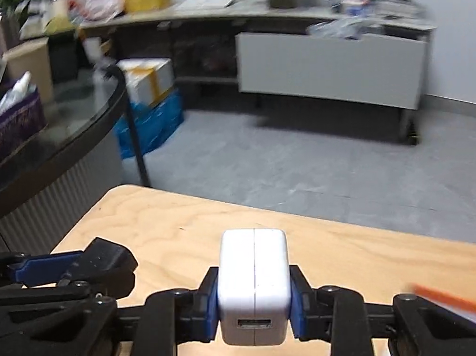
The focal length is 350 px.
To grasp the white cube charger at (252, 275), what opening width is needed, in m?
0.024 meters
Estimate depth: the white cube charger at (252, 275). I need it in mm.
118 millimeters
